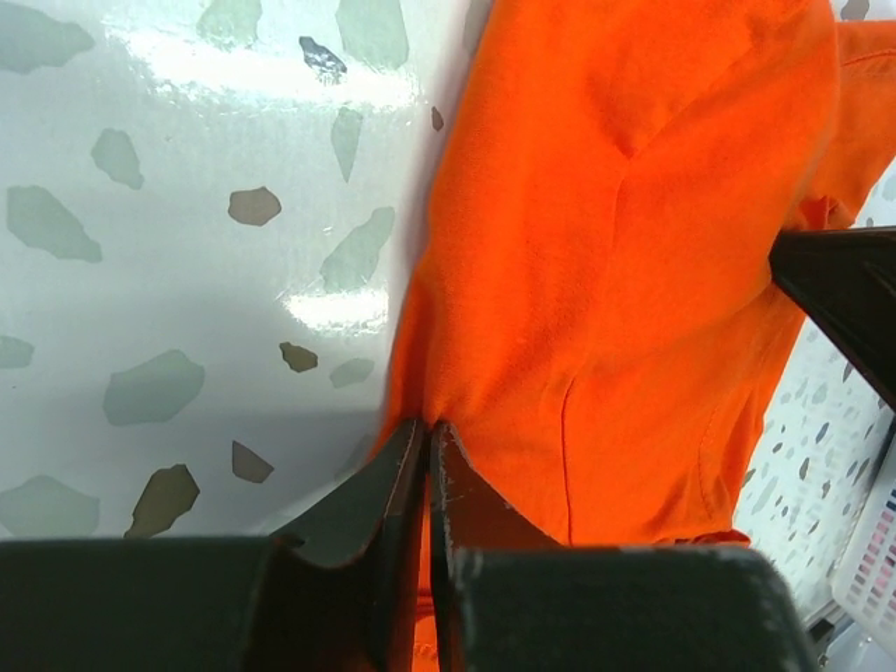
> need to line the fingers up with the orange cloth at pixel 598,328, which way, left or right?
right
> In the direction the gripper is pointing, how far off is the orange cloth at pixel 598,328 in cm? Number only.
2.9
